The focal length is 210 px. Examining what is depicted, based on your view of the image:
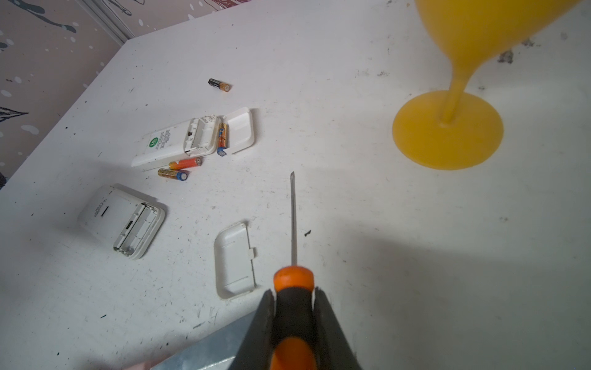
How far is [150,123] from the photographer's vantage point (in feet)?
1.108

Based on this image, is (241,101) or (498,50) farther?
(241,101)

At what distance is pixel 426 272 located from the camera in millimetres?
132

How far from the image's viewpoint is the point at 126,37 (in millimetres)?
633

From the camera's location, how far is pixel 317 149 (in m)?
0.203

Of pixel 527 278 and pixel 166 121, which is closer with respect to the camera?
pixel 527 278

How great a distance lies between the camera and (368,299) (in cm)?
13.6

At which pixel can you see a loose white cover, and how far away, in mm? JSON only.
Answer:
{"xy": [235, 259], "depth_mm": 180}

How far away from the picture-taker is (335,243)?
6.21 inches

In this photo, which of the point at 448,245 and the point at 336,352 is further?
the point at 448,245

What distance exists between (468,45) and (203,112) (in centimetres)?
29.8

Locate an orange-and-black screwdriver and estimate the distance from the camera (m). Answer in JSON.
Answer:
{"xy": [292, 224], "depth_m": 0.166}

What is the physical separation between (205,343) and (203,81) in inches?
13.22

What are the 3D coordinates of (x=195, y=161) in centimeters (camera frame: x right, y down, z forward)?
(-11.6, -2.3, 24.3)

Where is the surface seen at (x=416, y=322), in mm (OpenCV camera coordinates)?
(72, 78, 123)

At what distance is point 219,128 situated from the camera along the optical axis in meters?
0.256

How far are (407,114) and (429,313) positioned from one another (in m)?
0.144

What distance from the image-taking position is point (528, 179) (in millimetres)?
135

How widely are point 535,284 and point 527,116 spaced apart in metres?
0.112
